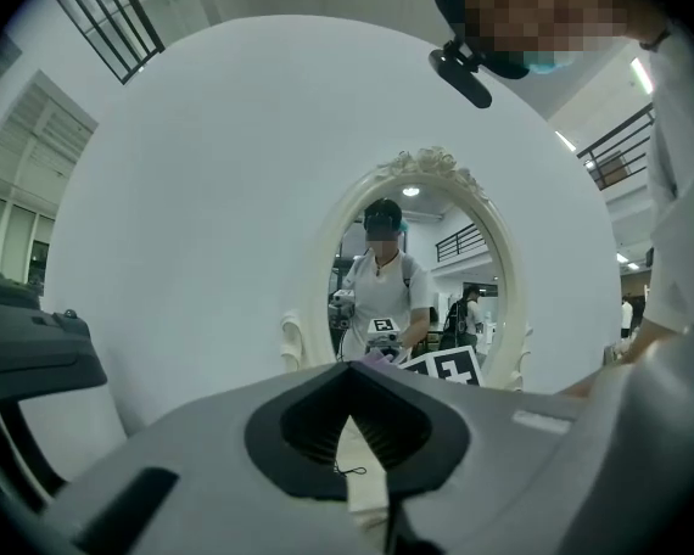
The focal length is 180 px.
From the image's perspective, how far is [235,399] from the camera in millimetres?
62

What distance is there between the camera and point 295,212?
0.369m

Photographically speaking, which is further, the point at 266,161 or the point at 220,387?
the point at 266,161

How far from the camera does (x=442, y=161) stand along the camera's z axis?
371mm

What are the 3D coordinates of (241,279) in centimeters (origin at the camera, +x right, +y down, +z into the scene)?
(-21.8, 0.4, 34.9)

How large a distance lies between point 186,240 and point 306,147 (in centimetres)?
36.8

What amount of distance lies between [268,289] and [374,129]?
0.482 meters

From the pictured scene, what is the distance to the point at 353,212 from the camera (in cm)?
36.8

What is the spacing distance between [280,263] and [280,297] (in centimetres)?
6.9

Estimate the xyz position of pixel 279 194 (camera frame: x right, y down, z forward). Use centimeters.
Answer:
(-14.9, -18.5, 37.2)

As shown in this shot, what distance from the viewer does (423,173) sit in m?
0.387

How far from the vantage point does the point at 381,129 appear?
0.410 metres

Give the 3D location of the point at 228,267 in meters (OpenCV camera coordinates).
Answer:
(-0.252, -0.022, 0.350)

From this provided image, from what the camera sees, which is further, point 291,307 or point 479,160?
point 479,160

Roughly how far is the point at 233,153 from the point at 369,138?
360 mm

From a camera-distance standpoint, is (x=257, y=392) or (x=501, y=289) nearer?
(x=257, y=392)

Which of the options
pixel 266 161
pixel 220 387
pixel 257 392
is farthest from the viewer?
pixel 266 161

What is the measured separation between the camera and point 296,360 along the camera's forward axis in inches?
13.28

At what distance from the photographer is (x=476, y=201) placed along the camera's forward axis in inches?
15.53

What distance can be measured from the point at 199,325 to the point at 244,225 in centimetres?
24.2

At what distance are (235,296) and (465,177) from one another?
604 mm

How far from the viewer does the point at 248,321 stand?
342 millimetres

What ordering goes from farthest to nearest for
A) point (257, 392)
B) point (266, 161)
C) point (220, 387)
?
point (266, 161), point (220, 387), point (257, 392)
